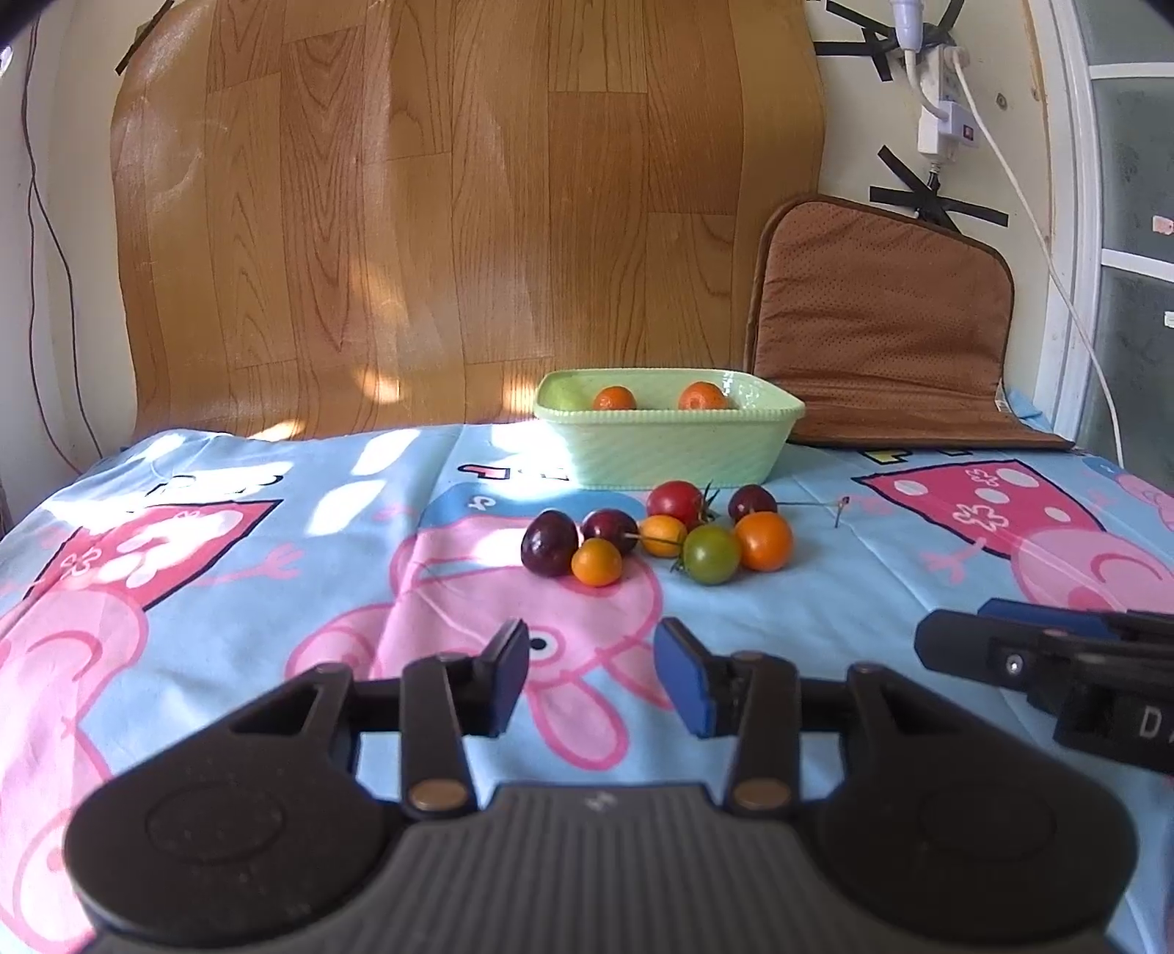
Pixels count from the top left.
- Would the small orange tomato at x=597, y=561 make it through a 40 mm-wide passage? (yes/no)
- yes
- Would the green tomato at x=711, y=554 make it through a 50 mm-wide passage? (yes/no)
- yes
- Which is at a greater distance from the camera, the green tomato at x=711, y=554 or the brown cushion?
- The brown cushion lies farther out.
- From this photo, how wide is the dark cherry? Use mm.
- Something like 24 mm.
- Work out how far the red tomato at x=675, y=500 is from the camera's viewpoint. Use mm.
- It's about 274 mm away.
- Depth-wise, which is further back, the yellow-orange tomato at x=663, y=535 or the wood-grain sheet?
- The wood-grain sheet is the farther one.
- Report the depth value at the larger orange tomato at x=763, y=539. Use mm.
- I'd say 244 mm.
